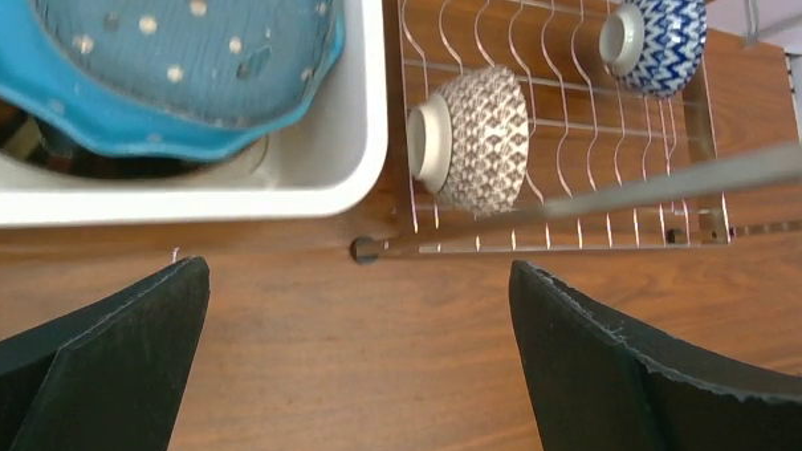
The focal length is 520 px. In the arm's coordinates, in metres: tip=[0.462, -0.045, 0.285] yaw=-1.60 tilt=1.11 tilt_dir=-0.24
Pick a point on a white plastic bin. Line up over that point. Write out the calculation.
White plastic bin: pixel (322, 163)
Going straight down, the gripper lands at: (235, 289)
Offset right in the picture ~ 0.032 m
Offset up in the picture ~ 0.073 m
Picture right, in the arm's axes = (cos(yaw), sin(yaw)) = (cos(-1.60), sin(-1.60)) = (-0.029, -1.000)
Picture up, in the arm's axes = (-sin(yaw), cos(yaw)) = (1.000, -0.029)
Move = offset right * picture right + offset up * picture up = 0.032 * (-0.029, -1.000) + 0.073 * (1.000, -0.029) = (0.072, -0.034) m
New position = tip + move = (0.462, -0.045) + (0.072, -0.034) = (0.534, -0.079) m
Length of the move = sqrt(0.072**2 + (-0.034)**2) = 0.080 m
Lined up before the move (within 0.02 m)? 0.080 >= 0.02, so no
